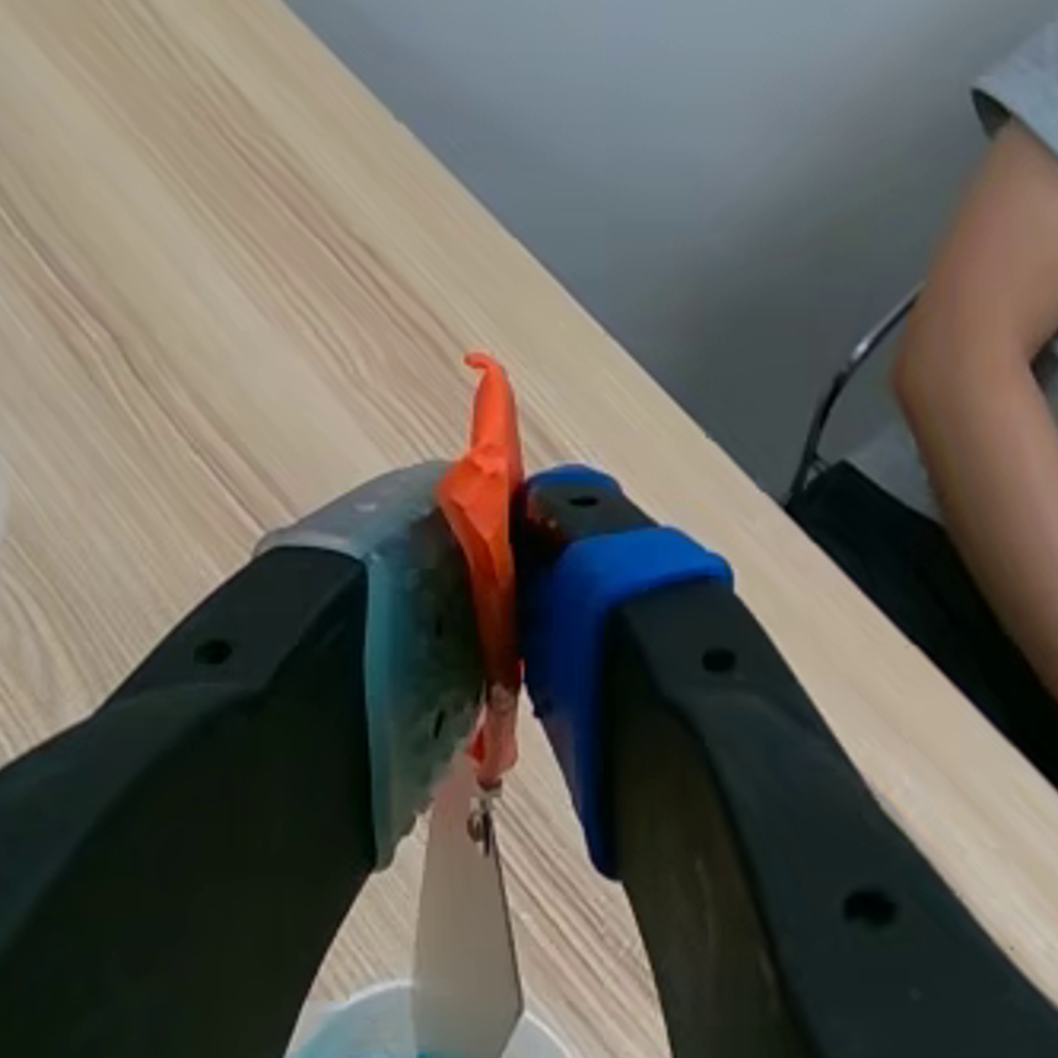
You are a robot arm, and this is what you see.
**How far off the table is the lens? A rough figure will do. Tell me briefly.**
It's 41 centimetres up.

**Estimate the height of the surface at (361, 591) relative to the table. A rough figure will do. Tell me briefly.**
Its height is 33 centimetres.

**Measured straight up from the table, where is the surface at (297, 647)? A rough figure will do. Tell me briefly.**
It's 34 centimetres up.

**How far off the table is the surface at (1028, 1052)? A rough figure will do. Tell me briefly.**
Its height is 36 centimetres.

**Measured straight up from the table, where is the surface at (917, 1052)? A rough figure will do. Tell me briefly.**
It's 36 centimetres up.

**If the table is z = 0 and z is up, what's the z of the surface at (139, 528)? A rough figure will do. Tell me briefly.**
Its height is 0 centimetres.

